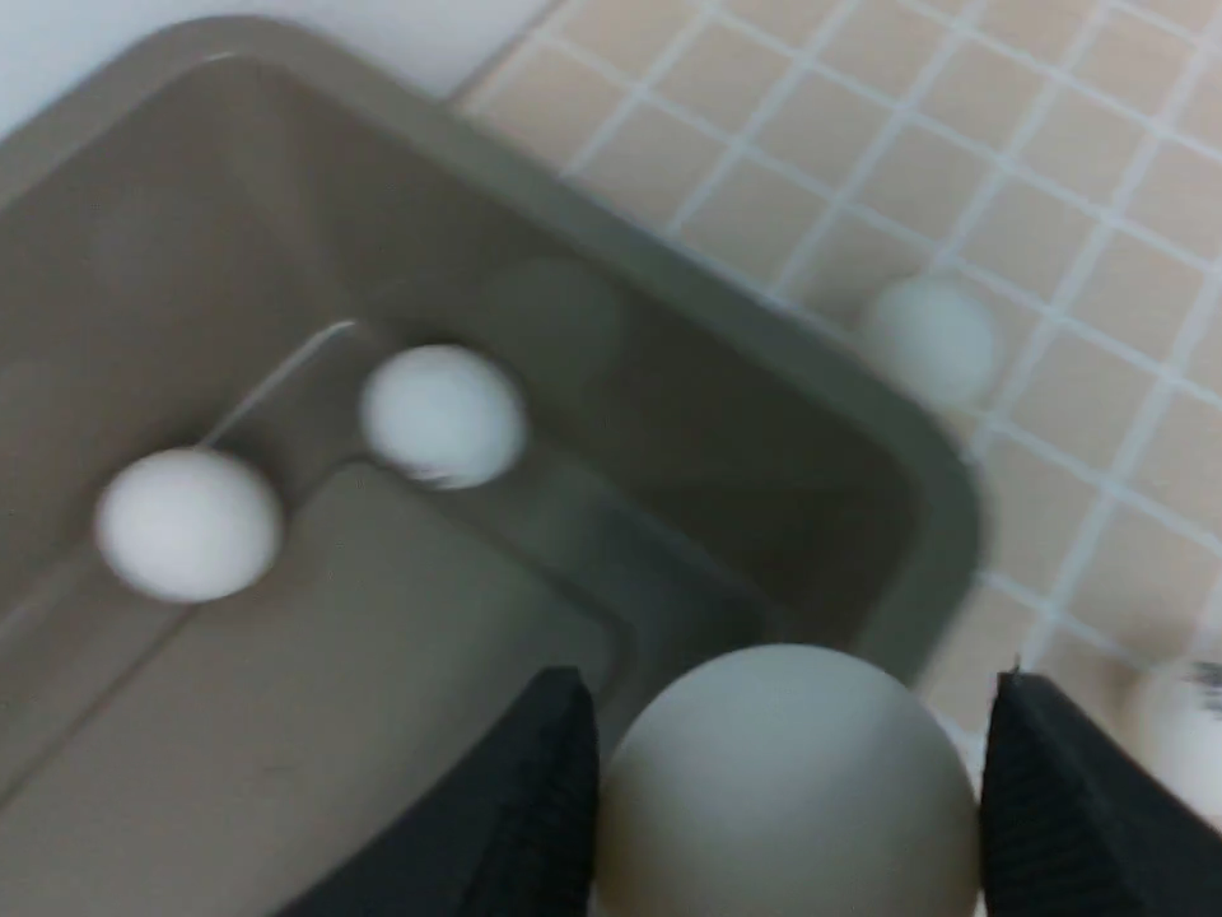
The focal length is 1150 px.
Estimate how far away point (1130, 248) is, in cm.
38.9
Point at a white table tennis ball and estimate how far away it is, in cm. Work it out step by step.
Location: (187, 511)
Edges: (164, 452), (213, 598)
Size in the image = √((213 - 164)² + (598 - 452)²) = 154 px
Actual size ≈ 3.8 cm
Depth = focal length × actual size / size in the image = 1150 × 3.8 / 154 = 28.4 cm
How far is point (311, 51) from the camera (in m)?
0.276
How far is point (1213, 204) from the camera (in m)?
0.401
